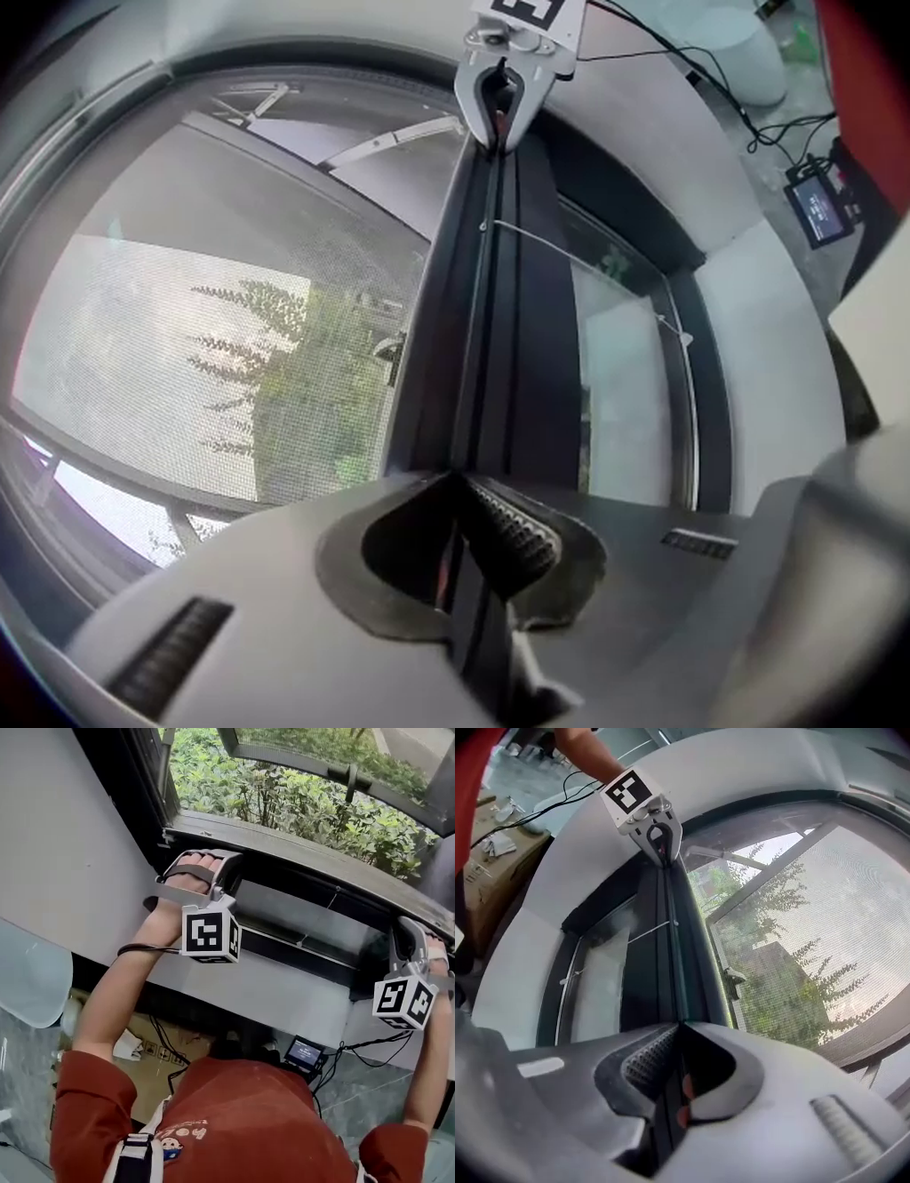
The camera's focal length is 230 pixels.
* **point column 417, row 260 distance from viewpoint:** 58.0 cm
* **closer to camera (point column 557, row 444 vs point column 570, row 158):** point column 557, row 444
* **which nearer point column 290, row 250 vs point column 448, row 250:** point column 448, row 250
